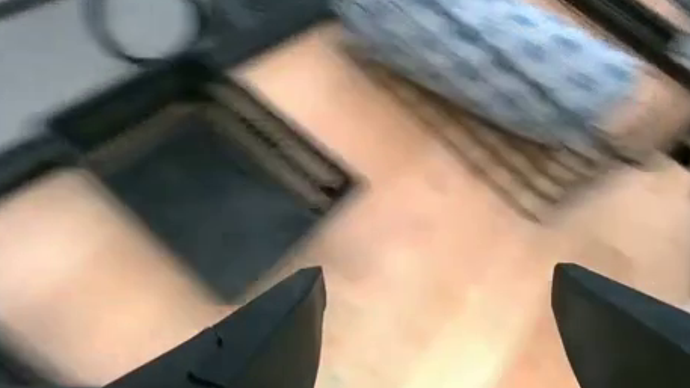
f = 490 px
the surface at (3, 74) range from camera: 134.2 centimetres
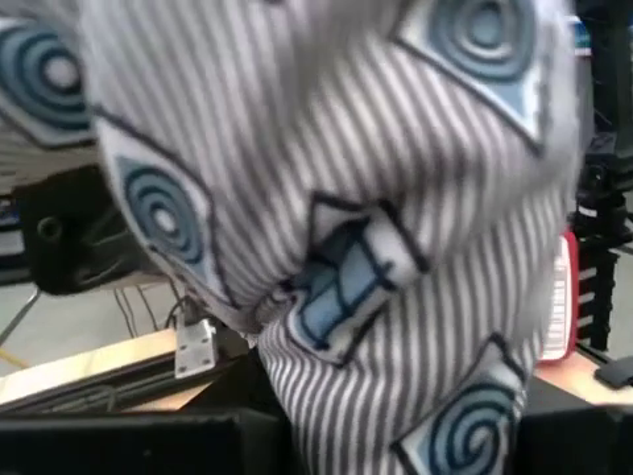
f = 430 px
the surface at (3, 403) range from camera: 55.4 centimetres
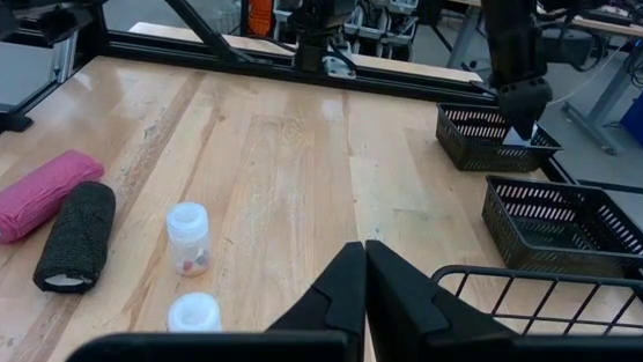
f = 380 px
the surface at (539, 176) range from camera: 53.9 centimetres
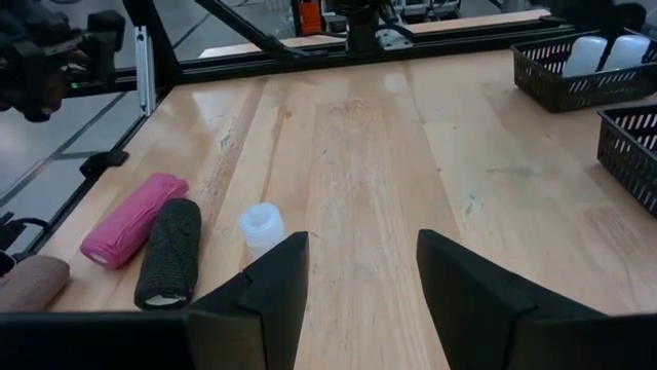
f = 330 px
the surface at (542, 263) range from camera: 26.2 centimetres
